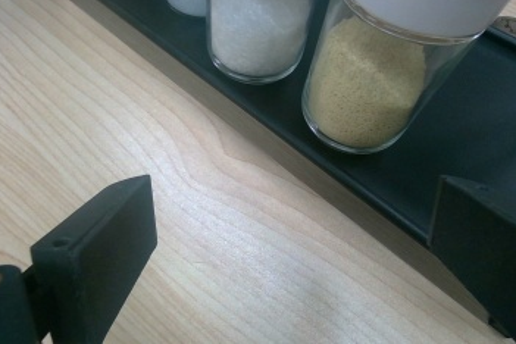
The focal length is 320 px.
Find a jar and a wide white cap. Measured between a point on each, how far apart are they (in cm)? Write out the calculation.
Jar: pixel (256, 19), depth: about 14.5 cm
Wide white cap: pixel (434, 13), depth: about 10.0 cm
Difference in the image plane: about 6.0 cm
Depth difference = 14.5 - 10.0 = 4.5 cm
Total distance = sqrt(difference in the image plane^2 + depth difference^2) = sqrt(6.0^2 + 4.5^2) = 7.5 cm
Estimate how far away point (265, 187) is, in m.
0.164
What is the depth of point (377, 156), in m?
0.165
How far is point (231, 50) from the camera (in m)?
0.159
